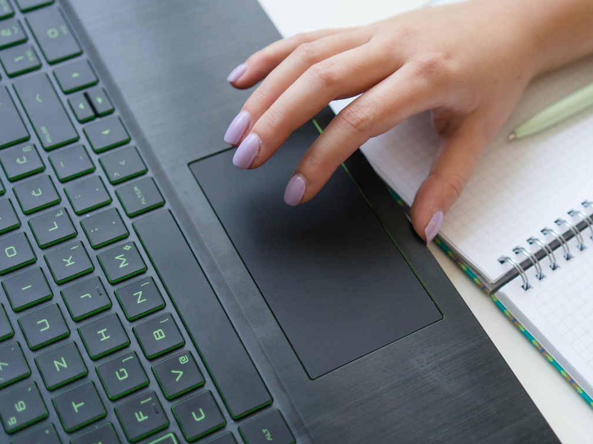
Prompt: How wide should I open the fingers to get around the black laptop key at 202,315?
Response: 0.017 meters

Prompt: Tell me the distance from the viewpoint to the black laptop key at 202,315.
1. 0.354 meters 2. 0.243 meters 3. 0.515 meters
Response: 1. 0.354 meters

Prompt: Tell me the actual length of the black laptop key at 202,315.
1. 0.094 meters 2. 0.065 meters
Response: 1. 0.094 meters

